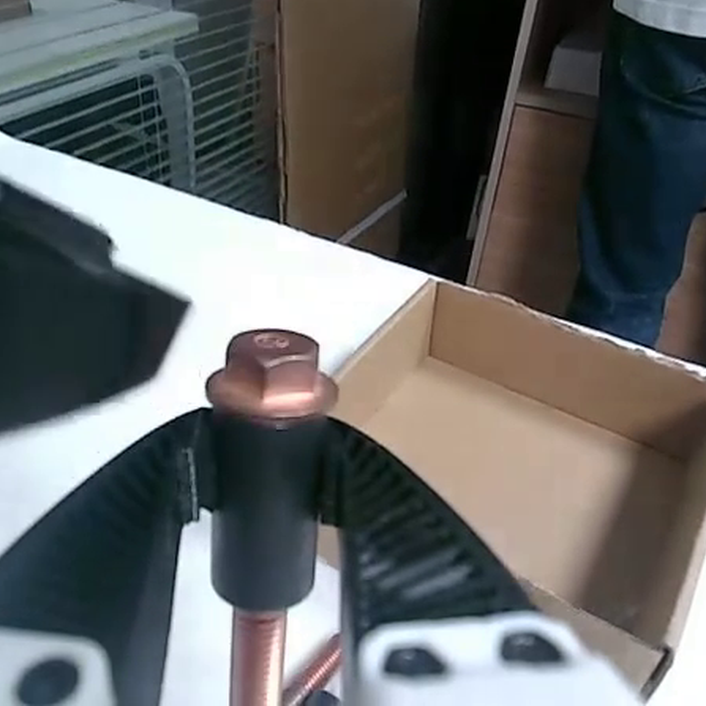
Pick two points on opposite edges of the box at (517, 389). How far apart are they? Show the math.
Actual size ≈ 17.3 cm
Opposite edges: (412, 299), (705, 551)
Size in the image = √((705 - 412)² + (551 - 299)²) = 386 px
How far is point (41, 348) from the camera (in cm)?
9.9
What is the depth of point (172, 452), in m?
0.119
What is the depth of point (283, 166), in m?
1.274
